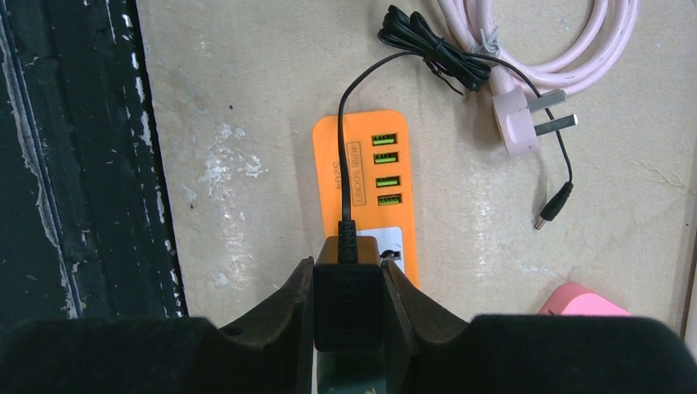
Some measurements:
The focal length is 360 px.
Query: Check whether the distance from the camera to the surface at (314, 93) is below 20 inches. Write 1 for yes and 0 for no.
Result: 1
Query: Check whether the distance from the camera to the surface at (453, 261) is below 5 inches. Write 1 for yes and 0 for no.
Result: 0
Query: Check whether the distance from the camera to the surface at (40, 84) is below 6 inches. Write 1 for yes and 0 for no.
Result: 0
Query: Check whether the distance from the camera to the surface at (316, 20) is below 5 inches. Write 1 for yes and 0 for no.
Result: 0
Query: Check whether the distance from the camera to the surface at (318, 202) is below 13 inches. Write 1 for yes and 0 for no.
Result: 1
